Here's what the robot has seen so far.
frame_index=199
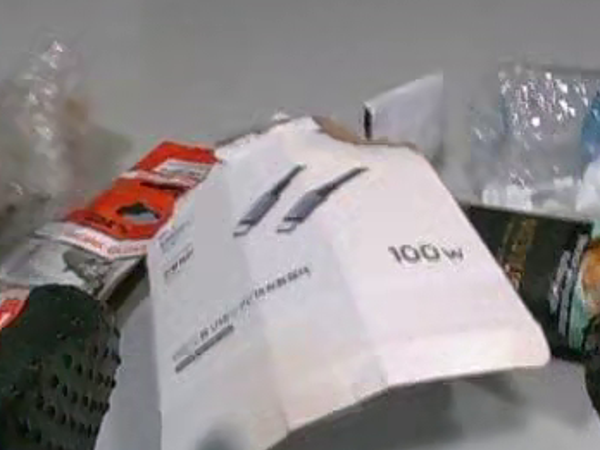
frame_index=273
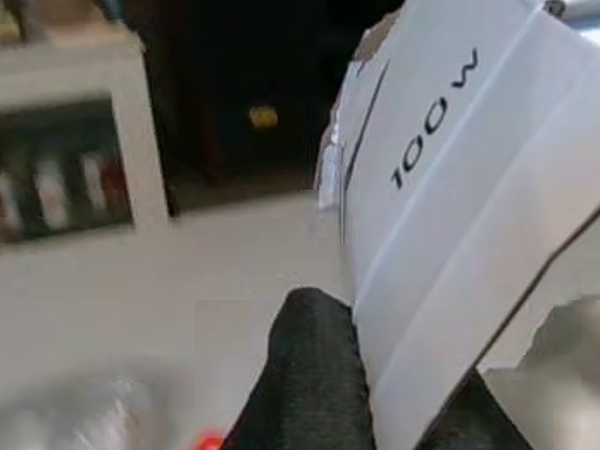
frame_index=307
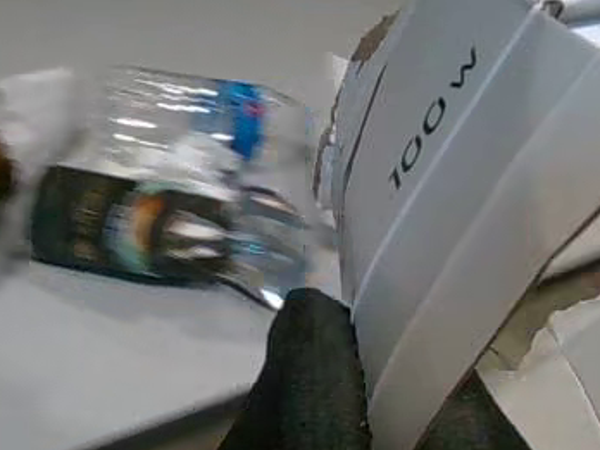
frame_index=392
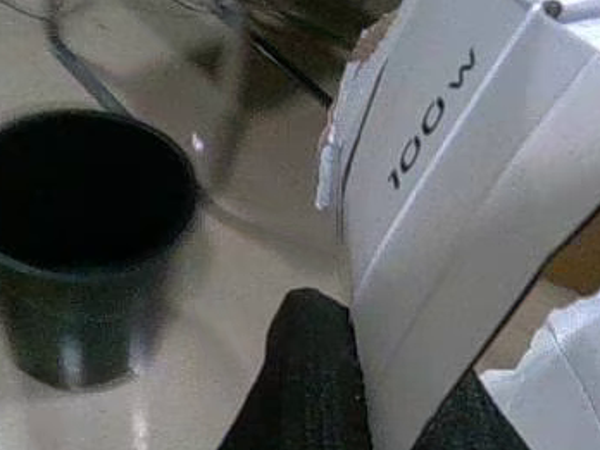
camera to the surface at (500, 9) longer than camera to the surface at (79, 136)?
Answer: no
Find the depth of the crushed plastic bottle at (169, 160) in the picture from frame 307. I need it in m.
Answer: 0.342 m
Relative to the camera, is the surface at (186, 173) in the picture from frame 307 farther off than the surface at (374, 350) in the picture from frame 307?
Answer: yes
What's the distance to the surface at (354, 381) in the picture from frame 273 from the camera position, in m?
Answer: 0.069 m
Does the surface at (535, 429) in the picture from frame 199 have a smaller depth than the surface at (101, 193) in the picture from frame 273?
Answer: yes
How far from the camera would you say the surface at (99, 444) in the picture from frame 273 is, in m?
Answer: 0.334 m
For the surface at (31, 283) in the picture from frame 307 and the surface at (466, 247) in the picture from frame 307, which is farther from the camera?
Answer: the surface at (31, 283) in the picture from frame 307
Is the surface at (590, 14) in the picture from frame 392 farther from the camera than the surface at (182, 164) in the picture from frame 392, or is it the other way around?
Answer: the surface at (182, 164) in the picture from frame 392
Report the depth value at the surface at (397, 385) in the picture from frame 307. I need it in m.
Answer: 0.066 m
